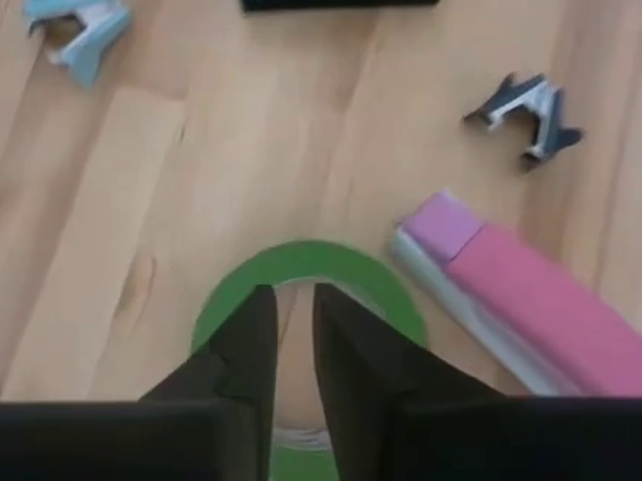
Loading items starting from the right side of the image, is the pink stapler loaded before or after the green tape roll?
=> Before
In normalised coordinates running from -1 at the right edge to +1 at the left edge, is the pink stapler's horizontal coordinate positive or negative?
=> Negative
If the robot must leave behind whichever item appears nearer the bottom of the photo, which of the pink stapler or the green tape roll does it take?
=> The green tape roll
